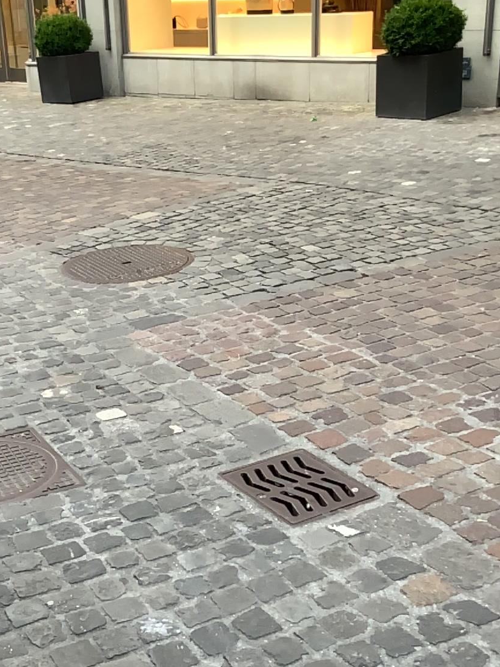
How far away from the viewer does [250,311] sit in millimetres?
4418

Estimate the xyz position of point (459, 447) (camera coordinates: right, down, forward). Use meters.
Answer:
(0.64, 0.35, 2.99)

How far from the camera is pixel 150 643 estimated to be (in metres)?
2.09

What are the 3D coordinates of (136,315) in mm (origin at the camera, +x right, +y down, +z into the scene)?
(-520, -82, 4419)

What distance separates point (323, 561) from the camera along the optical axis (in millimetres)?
2408

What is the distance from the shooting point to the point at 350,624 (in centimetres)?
215

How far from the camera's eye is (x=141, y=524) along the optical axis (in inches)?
102

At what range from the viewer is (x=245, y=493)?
2.77m

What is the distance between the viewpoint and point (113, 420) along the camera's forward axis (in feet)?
10.8

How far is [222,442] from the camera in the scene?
3.11 metres

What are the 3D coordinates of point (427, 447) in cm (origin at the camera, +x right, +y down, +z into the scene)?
(55, 35, 300)

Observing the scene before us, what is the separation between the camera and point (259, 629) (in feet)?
7.01
